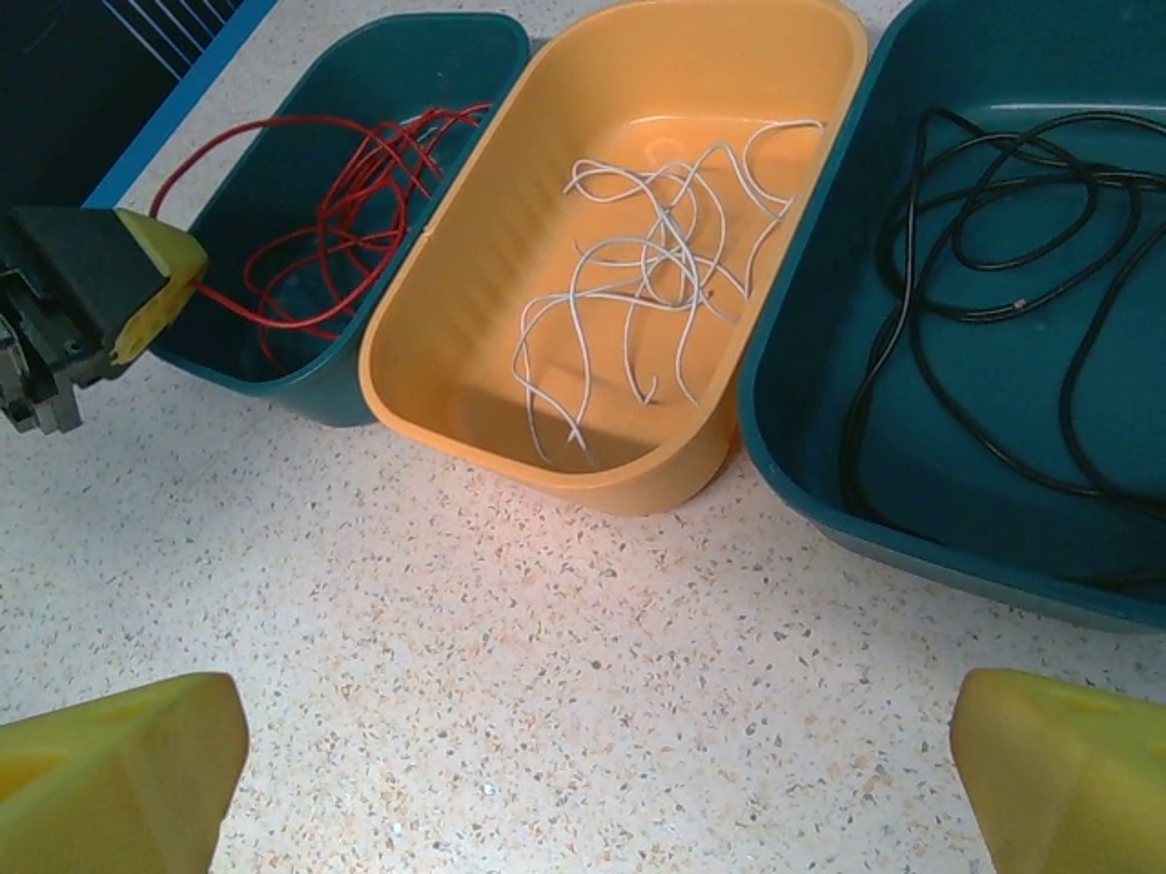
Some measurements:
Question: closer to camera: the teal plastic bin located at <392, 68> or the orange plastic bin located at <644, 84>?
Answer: The orange plastic bin is nearer the lens.

